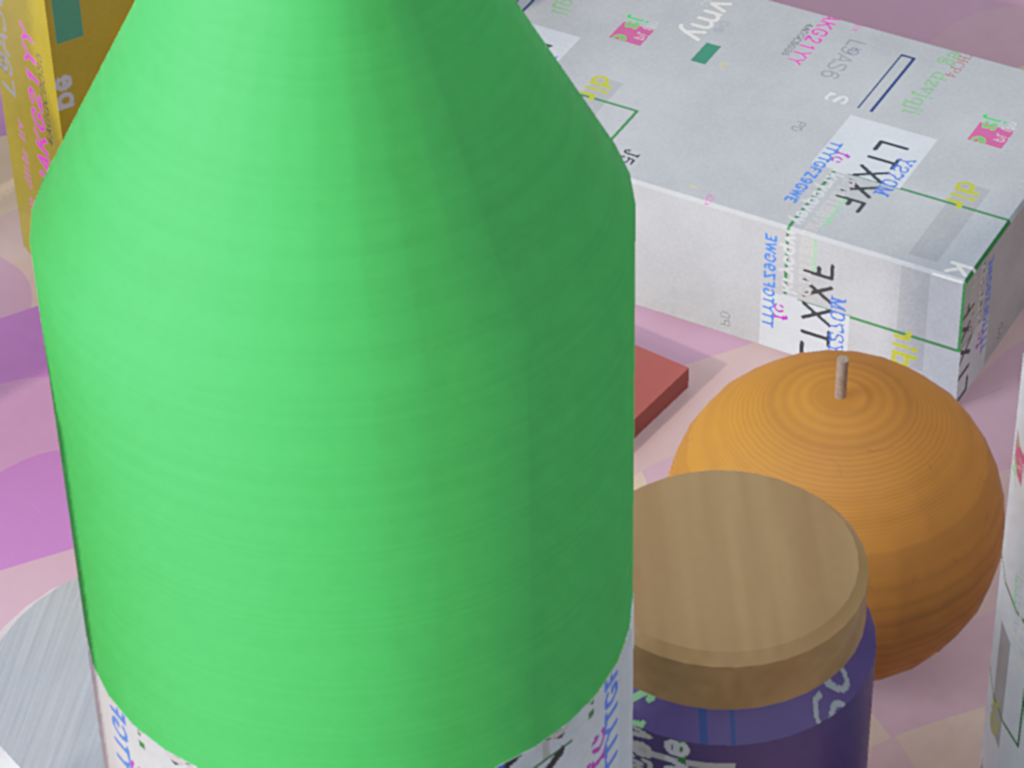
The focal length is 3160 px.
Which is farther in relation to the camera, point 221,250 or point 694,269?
point 694,269

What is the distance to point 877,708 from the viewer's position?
0.70 metres

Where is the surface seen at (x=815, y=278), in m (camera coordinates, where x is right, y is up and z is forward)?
(0.075, 0.026, 0.783)

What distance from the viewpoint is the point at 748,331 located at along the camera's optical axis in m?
0.80

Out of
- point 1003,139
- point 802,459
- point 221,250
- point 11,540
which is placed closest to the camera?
point 221,250

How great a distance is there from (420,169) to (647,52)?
424mm

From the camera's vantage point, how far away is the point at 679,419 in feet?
2.57

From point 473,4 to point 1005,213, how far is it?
1.229 feet

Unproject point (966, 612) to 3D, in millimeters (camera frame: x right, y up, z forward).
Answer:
(98, -49, 684)

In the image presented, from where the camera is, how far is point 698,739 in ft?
1.94

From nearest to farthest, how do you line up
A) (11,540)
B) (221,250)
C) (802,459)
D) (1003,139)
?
1. (221,250)
2. (802,459)
3. (11,540)
4. (1003,139)

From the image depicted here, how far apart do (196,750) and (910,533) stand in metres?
0.23

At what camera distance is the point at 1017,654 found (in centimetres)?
59.2

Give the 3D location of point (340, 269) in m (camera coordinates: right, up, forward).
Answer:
(-0.023, 0.015, 0.422)

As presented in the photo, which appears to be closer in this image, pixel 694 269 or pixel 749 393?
pixel 749 393

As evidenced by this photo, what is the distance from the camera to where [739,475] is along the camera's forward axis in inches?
24.42

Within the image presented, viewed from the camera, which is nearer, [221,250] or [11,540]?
[221,250]

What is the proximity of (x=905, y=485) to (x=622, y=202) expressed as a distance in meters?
0.23

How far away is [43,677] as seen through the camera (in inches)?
26.25

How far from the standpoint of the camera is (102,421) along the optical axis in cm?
44.6

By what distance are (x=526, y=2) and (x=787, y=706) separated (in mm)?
316

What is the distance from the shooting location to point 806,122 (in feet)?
2.67

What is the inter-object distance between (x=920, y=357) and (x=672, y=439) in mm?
65
